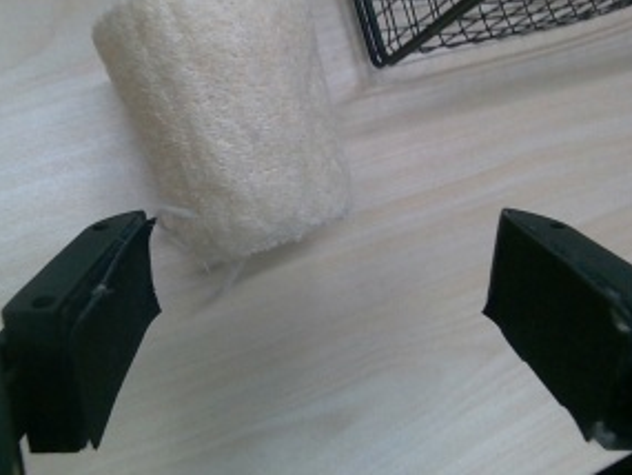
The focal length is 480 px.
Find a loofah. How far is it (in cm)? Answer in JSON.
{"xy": [205, 43], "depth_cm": 12.1}
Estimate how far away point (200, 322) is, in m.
0.179
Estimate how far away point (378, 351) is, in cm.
19.6
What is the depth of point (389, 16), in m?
0.206
